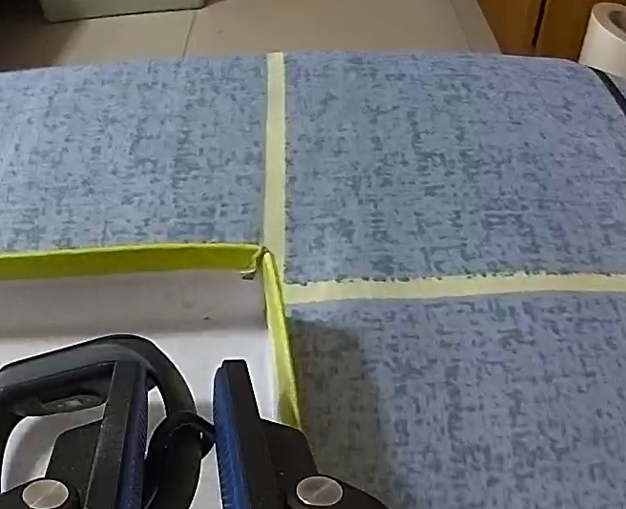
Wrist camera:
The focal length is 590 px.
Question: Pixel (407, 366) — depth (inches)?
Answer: approx. 6.4 in

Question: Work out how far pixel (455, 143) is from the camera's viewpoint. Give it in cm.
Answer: approx. 21.4 cm

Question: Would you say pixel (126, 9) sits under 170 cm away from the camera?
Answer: yes

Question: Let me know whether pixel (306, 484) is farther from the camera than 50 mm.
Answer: yes

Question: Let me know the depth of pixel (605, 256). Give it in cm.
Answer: approx. 18.5 cm

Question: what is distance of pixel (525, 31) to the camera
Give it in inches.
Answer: approx. 36.7 in

